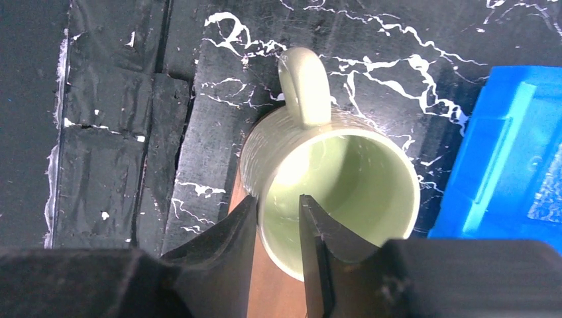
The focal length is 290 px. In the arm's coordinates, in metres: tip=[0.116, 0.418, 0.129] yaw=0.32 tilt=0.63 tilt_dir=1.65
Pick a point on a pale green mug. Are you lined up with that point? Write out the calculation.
Pale green mug: at (315, 154)
Going straight down, the gripper lands at: (266, 195)
Error right in the image ≈ 0.047 m
Error up in the image ≈ 0.005 m
Image right, in the arm's axes = (cos(yaw), sin(yaw)) = (cos(0.32), sin(0.32)) = (0.949, 0.315)
Image up, in the arm's axes = (-sin(yaw), cos(yaw)) = (-0.315, 0.949)
Move = error right · image right + error up · image up = 0.047 · (0.949, 0.315) + 0.005 · (-0.315, 0.949) = (0.043, 0.020) m
Target = tip + move = (0.116, 0.418) + (0.043, 0.020) = (0.159, 0.438) m
Distance to move = √(0.043² + 0.020²) = 0.047 m
Lined up (within 0.02 m)? 0.047 ≥ 0.02, so no
